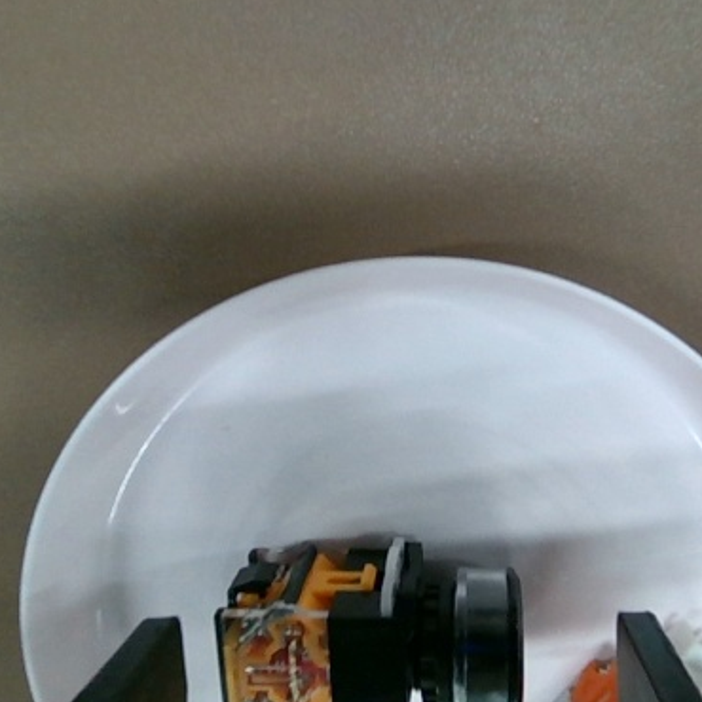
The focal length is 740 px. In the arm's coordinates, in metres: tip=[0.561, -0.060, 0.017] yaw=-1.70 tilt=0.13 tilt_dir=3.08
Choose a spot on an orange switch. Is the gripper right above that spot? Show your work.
Orange switch: pixel (370, 644)
Where the gripper would land: (399, 626)
Offset right in the picture ≈ -0.006 m
Offset up in the picture ≈ -0.001 m
Picture right, in the arm's axes = (cos(yaw), sin(yaw)) = (cos(-1.70), sin(-1.70)) = (-0.129, -0.992)
Picture up, in the arm's axes = (-sin(yaw), cos(yaw)) = (0.992, -0.129)
Move = offset right × picture right + offset up × picture up = -0.006 × (-0.129, -0.992) + (-0.001) × (0.992, -0.129) = (0.000, 0.006) m
New position = tip + move = (0.561, -0.060) + (0.000, 0.006) = (0.561, -0.054) m
Length of the move = √(0.000² + 0.006²) = 0.006 m
Lined up (within 0.02 m)? 0.006 < 0.02, so yes
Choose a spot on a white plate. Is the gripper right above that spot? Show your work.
White plate: pixel (408, 378)
Where the gripper would land: (399, 626)
Offset right in the picture ≈ 0.002 m
Offset up in the picture ≈ 0.052 m
Picture right, in the arm's axes = (cos(yaw), sin(yaw)) = (cos(-1.70), sin(-1.70)) = (-0.129, -0.992)
Picture up, in the arm's axes = (-sin(yaw), cos(yaw)) = (0.992, -0.129)
Move = offset right × picture right + offset up × picture up = 0.002 × (-0.129, -0.992) + 0.052 × (0.992, -0.129) = (0.051, -0.009) m
New position = tip + move = (0.561, -0.060) + (0.051, -0.009) = (0.612, -0.069) m
Length of the move = √(0.051² + (-0.009)²) = 0.052 m
Lined up (within 0.02 m)? 0.052 ≥ 0.02, so no
